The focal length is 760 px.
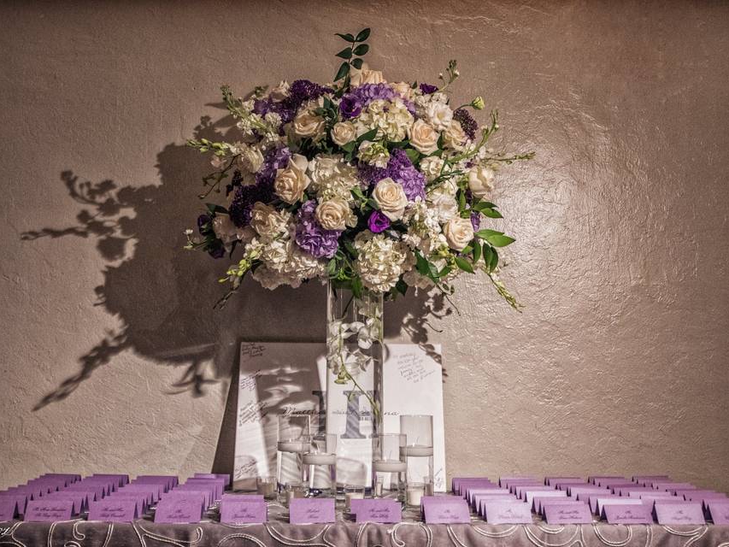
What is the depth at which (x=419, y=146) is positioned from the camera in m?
1.47

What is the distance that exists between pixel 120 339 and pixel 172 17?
2.84 feet

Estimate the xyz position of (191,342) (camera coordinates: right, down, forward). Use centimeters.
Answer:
(-44, 18, 192)

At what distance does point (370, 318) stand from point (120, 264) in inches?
29.6

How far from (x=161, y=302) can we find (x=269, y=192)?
0.59 metres

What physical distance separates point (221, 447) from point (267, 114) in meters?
0.84

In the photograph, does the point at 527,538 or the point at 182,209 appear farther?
the point at 182,209

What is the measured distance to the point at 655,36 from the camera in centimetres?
203

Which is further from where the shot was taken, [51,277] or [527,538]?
[51,277]

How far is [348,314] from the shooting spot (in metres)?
1.59

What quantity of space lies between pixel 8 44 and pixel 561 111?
1477mm

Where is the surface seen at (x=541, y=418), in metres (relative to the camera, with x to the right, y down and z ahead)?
(0.45, 0.37, 1.92)

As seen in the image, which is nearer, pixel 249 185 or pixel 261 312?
pixel 249 185

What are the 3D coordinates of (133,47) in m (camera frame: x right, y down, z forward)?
(-0.61, -0.60, 2.01)

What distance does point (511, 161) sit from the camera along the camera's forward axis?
1773 millimetres

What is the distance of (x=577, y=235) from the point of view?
6.51 feet

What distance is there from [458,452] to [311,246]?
0.76m

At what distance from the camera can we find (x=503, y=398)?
6.32ft

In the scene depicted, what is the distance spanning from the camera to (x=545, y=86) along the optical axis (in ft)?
6.61

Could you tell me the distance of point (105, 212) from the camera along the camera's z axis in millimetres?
1958

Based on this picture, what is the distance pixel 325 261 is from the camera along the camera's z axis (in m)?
1.48
